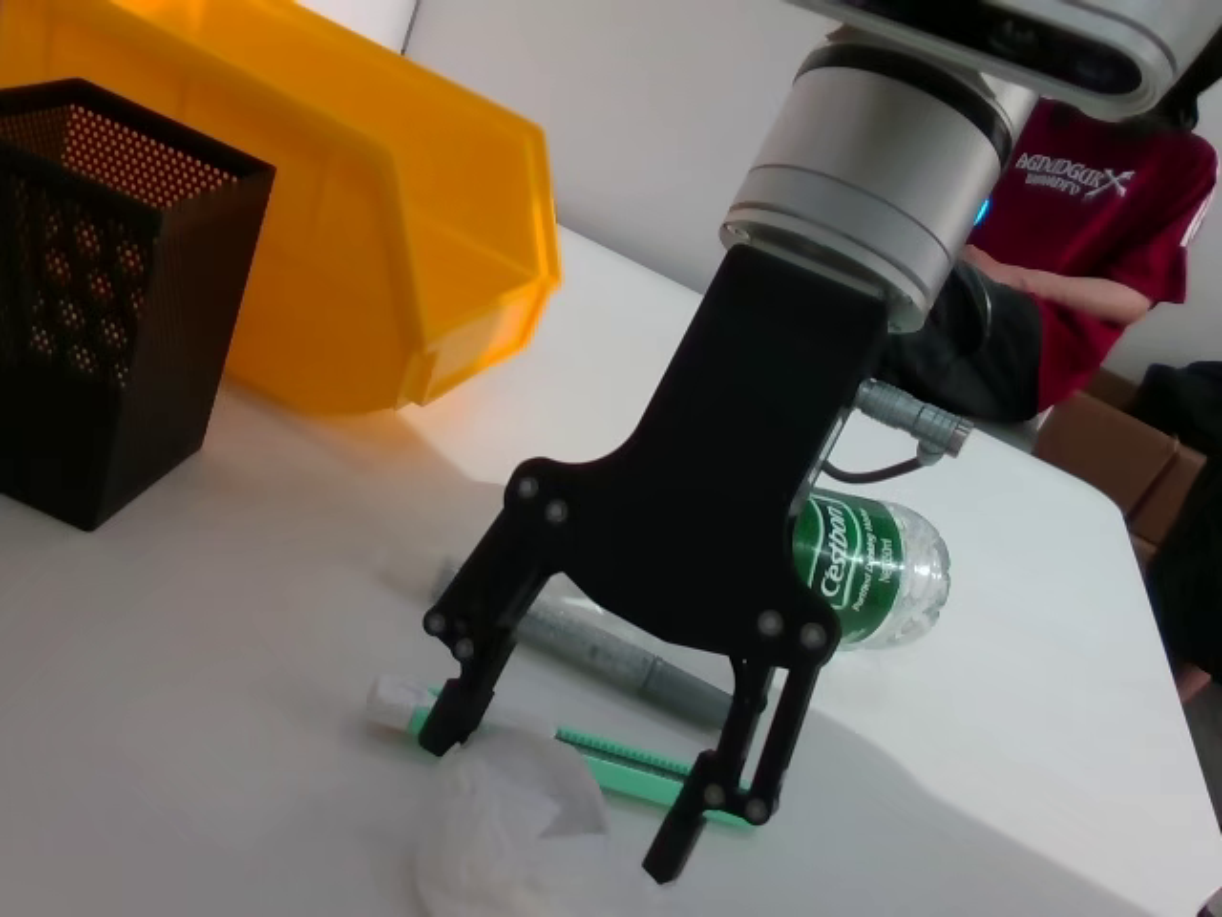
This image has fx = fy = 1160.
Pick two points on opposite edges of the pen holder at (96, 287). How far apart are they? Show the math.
Physical size ≈ 12.5 cm
Edge pixels: (136, 106), (136, 497)
Size in pixels = 497 − 106 = 391 px
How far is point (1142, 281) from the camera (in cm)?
202.5
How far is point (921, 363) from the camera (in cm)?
193.5
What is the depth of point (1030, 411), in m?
1.98
